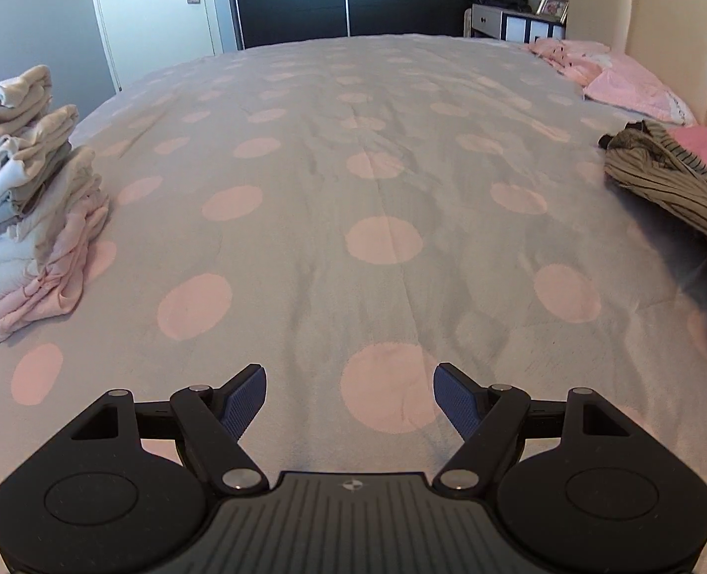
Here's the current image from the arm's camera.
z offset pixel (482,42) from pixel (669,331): 94.6 cm
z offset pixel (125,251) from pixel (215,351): 8.9 cm
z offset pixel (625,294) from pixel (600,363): 4.6 cm
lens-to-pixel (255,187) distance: 42.7 cm
